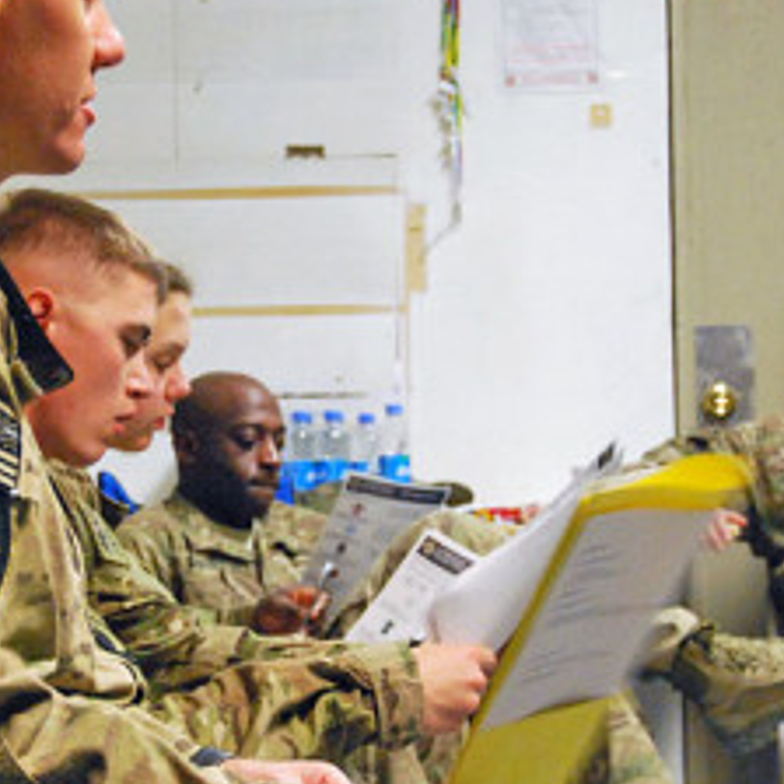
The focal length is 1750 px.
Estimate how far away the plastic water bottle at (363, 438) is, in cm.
398.6
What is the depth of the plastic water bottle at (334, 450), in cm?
397.3
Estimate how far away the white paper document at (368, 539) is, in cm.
275.2
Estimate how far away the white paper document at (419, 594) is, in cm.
215.8
